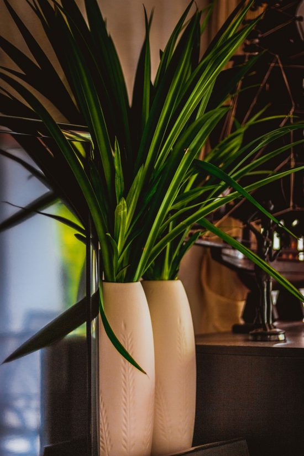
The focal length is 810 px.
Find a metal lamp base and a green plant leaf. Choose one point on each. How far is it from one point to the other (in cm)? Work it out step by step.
Metal lamp base: at (267, 335), depth: about 194.4 cm
Green plant leaf: at (238, 188), depth: about 140.6 cm
Difference in the image plane: about 34.9 cm
Depth difference = 194.4 - 140.6 = 53.8 cm
Distance = sqrt(difference in the image plane^2 + depth difference^2) = sqrt(34.9^2 + 53.8^2) = 64.1 cm
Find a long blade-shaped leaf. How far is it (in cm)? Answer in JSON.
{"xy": [57, 328], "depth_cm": 134.3}
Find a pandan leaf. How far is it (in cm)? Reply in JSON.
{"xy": [113, 335], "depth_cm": 137.4}
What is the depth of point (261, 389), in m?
1.786
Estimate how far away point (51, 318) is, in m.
1.340
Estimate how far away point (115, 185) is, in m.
1.500
